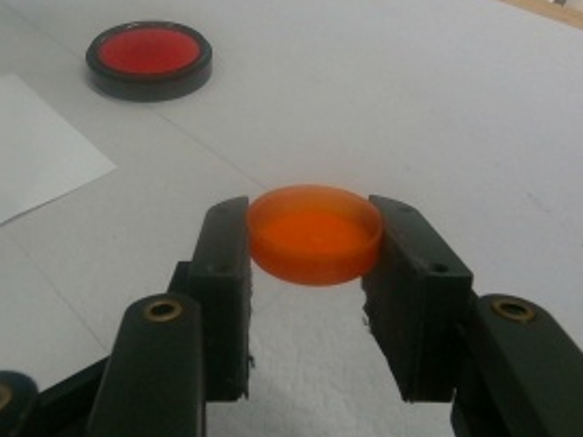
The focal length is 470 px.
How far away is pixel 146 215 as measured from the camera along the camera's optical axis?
7.38 inches

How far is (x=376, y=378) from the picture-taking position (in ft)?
0.494

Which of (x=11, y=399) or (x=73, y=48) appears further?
(x=73, y=48)

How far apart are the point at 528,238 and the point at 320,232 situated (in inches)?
5.84

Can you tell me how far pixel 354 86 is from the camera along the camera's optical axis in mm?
269

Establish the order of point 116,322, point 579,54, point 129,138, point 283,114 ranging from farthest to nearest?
point 579,54 > point 283,114 > point 129,138 > point 116,322

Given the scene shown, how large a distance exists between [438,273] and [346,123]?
185mm

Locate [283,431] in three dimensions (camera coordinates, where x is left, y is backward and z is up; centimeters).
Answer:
(0.2, -13.6, -6.2)

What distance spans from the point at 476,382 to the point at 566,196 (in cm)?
18.8

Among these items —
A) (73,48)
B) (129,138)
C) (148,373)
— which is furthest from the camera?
(73,48)

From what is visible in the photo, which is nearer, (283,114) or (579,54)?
(283,114)

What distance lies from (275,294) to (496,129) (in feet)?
0.527

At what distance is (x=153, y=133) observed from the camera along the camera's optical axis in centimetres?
22.3

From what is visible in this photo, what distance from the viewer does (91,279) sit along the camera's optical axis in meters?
0.164

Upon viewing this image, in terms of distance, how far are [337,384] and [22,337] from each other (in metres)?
0.102

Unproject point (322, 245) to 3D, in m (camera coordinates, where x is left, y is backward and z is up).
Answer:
(-0.005, -0.080, -0.005)

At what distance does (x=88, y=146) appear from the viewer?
0.696 ft

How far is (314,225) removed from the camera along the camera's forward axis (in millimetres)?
86

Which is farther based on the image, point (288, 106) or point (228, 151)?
point (288, 106)

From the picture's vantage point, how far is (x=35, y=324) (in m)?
0.150

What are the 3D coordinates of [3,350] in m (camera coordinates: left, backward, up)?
(0.091, -0.143, -0.042)

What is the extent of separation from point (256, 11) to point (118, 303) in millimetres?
245

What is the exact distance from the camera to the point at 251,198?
19.9 cm
